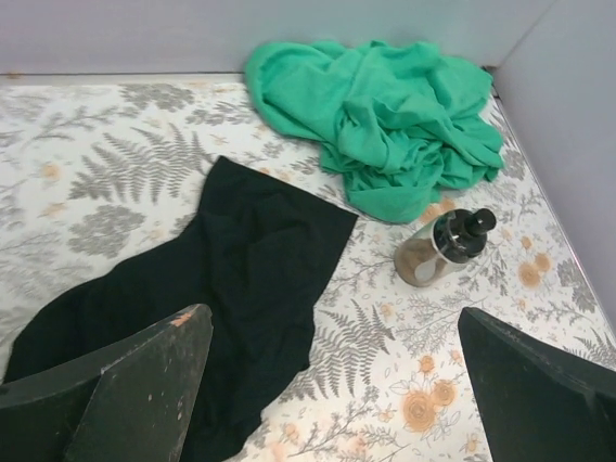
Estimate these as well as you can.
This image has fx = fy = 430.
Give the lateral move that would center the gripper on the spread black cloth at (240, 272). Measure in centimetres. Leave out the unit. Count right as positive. -9.4
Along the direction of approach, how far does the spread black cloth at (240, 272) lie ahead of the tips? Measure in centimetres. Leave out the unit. 17.2
